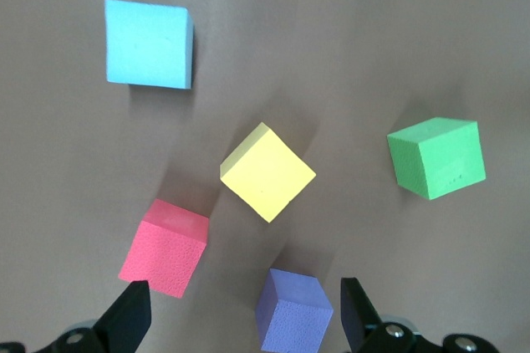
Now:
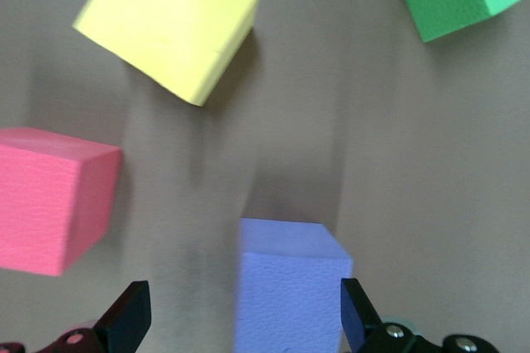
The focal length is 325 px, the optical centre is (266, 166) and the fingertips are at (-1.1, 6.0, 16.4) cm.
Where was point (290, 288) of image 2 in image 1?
[298, 320]
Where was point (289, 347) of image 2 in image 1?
[290, 350]
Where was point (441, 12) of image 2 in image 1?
[408, 179]
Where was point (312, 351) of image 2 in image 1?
out of view
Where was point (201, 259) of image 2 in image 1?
[241, 288]
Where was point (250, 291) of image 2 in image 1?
[277, 319]
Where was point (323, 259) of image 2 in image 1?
[318, 308]
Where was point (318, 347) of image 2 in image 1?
out of view
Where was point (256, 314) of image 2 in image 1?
[277, 331]
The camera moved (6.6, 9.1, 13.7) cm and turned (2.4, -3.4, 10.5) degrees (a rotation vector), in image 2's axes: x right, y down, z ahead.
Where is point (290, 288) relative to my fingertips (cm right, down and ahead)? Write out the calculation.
In image 1: (298, 320)
Lens distortion: small
Corrected for the turn = (298, 320) rotated by (-2.4, 3.4, -10.5) degrees = (348, 328)
Shift in x = 348 − 290 = 58 px
Pixels from centre = 348 − 266 = 82 px
Depth = (focal length × move right − pixels from centre × move ahead) ÷ shift = (325 × 6.6 − 82 × 13.7) ÷ 58 = (2145 − 1123.4) ÷ 58 = 1021.6 ÷ 58 = 17.6 cm
Right of the camera = (x − centre x) × depth ÷ focal length = (290 − 266) × 17.6 ÷ 325 = 1.3 cm
Down from the camera = (y − centre y) × depth ÷ focal length = (288 − 166) × 17.6 ÷ 325 = 6.6 cm
From the fingertips = (right, down, depth) − fingertips = (1.3, 6.6, 17.6) − (-1.1, 6.0, 16.4) = (2.4, 0.6, 1.2) cm
Would the fingertips close on that exact spot? maybe
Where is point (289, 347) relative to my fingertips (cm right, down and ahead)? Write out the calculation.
In image 1: (290, 350)
Lens distortion: small
Corrected for the turn = (290, 350) rotated by (-2.4, 3.4, -10.5) degrees = (346, 361)
Shift in x = 346 − 289 = 57 px
Pixels from centre = 346 − 266 = 80 px
Depth = (focal length × move right − pixels from centre × move ahead) ÷ shift = (325 × 6.6 − 80 × 13.7) ÷ 57 = (2145 − 1096) ÷ 57 = 1049 ÷ 57 = 18.4 cm
Right of the camera = (x − centre x) × depth ÷ focal length = (289 − 266) × 18.4 ÷ 325 = 1.3 cm
Down from the camera = (y − centre y) × depth ÷ focal length = (347 − 166) × 18.4 ÷ 325 = 10.2 cm
From the fingertips = (right, down, depth) − fingertips = (1.3, 10.2, 18.4) − (-1.1, 6.0, 16.4) = (2.4, 4.2, 2.0) cm
Would the fingertips close on that exact spot? no
